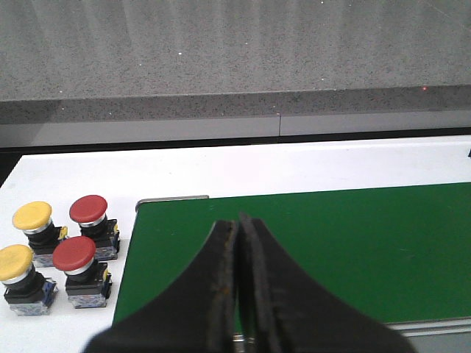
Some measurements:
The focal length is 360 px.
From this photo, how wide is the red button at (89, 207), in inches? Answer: The breadth of the red button at (89, 207) is about 1.4 in.
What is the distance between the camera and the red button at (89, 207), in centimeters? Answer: The red button at (89, 207) is at a depth of 38.1 cm.
